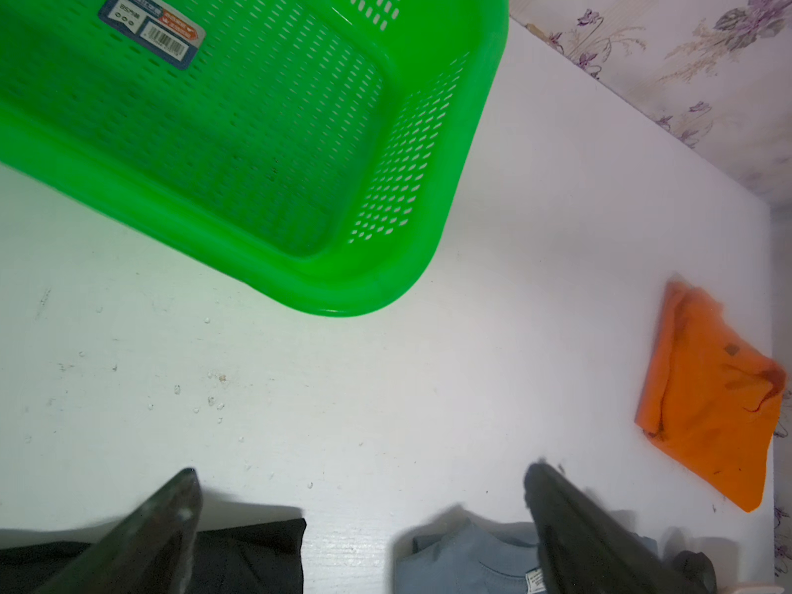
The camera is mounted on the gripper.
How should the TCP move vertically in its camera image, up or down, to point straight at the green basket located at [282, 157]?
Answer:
up
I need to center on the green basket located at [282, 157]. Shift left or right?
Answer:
left
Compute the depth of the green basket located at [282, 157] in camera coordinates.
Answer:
roughly 9.9 in
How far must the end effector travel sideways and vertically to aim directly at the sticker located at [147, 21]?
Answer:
left 5.8 in, up 5.5 in
